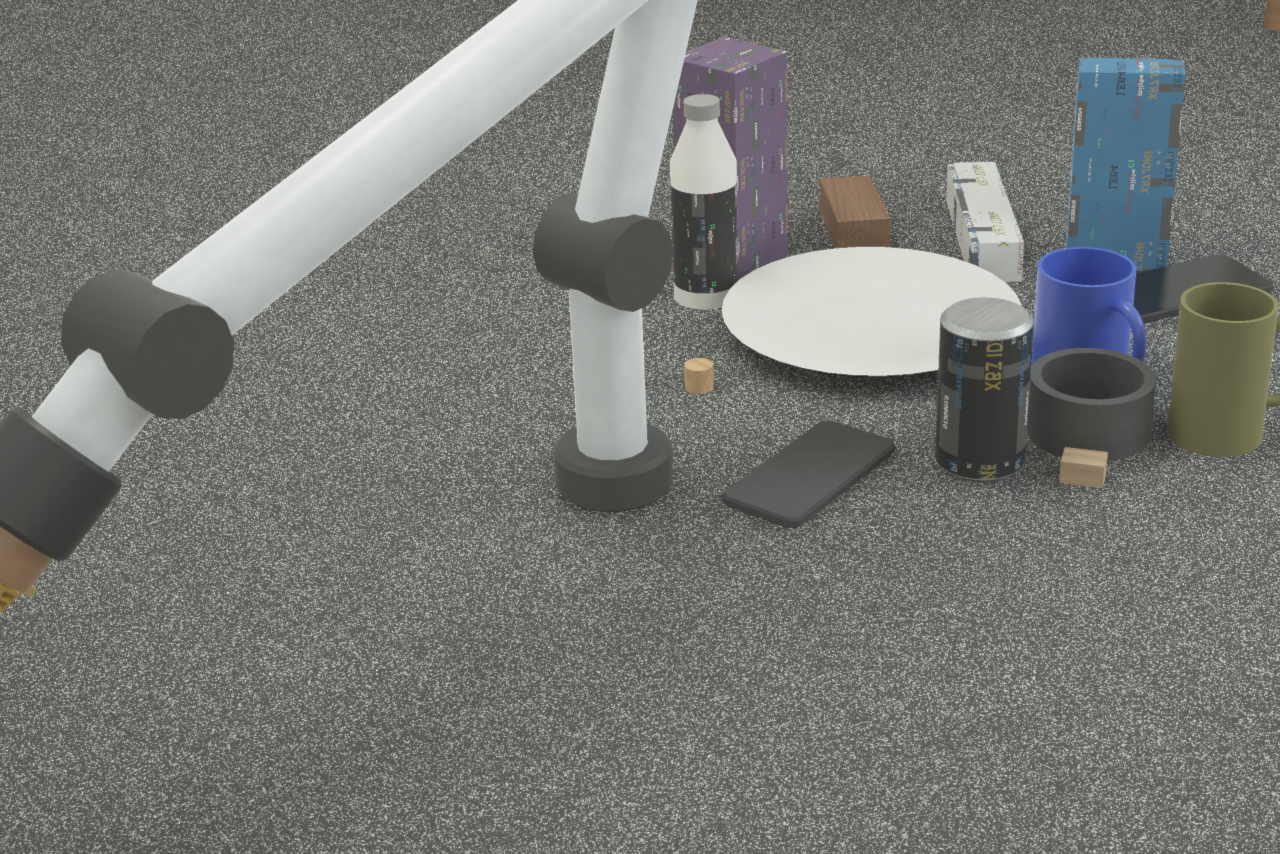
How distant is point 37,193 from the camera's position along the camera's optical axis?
6.757ft

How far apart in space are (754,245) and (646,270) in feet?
1.366

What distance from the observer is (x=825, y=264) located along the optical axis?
1.795 meters

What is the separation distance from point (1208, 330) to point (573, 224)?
0.465 meters

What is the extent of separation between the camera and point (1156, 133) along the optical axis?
1.733 meters

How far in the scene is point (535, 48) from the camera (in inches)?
49.85

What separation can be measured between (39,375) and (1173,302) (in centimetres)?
95.5

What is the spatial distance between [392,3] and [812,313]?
106.5cm

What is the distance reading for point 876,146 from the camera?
6.847 feet

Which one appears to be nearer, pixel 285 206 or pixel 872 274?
pixel 285 206

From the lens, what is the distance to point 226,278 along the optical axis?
1.143 metres

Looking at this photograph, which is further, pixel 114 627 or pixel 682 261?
pixel 682 261

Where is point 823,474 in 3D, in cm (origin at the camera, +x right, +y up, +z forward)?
(13.4, -3.5, 148.9)

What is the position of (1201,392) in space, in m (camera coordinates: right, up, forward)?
(0.411, 0.025, 1.488)

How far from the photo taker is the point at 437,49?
2419 mm

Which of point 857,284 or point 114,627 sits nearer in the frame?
point 114,627

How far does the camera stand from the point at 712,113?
169.3 centimetres
